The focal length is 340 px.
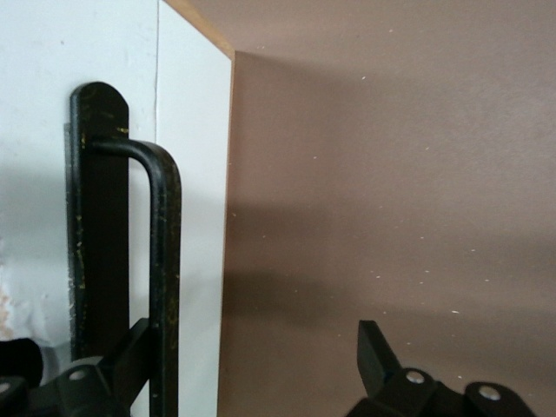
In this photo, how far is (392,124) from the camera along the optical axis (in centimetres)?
25.2

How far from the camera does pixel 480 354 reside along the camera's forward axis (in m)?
0.254

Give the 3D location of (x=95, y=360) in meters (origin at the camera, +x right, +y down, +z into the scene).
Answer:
(-0.070, 0.056, 0.126)

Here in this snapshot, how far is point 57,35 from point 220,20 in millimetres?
189

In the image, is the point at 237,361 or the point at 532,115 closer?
the point at 532,115

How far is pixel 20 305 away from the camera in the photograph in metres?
0.111

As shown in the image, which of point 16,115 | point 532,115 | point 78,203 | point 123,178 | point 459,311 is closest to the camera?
point 16,115

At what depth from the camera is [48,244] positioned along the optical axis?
11.9 centimetres

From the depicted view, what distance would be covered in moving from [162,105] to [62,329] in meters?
0.116

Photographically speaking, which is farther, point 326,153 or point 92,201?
point 326,153

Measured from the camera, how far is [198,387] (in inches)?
10.44

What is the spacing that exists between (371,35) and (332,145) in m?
0.085

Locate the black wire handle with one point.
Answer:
(166, 261)

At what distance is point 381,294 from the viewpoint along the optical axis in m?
0.267

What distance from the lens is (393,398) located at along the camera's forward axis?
3.79 inches

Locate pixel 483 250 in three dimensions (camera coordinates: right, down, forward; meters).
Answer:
(0.149, 0.028, 0.246)

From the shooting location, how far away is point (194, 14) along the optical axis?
20.1 cm

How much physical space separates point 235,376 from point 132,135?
0.786 ft
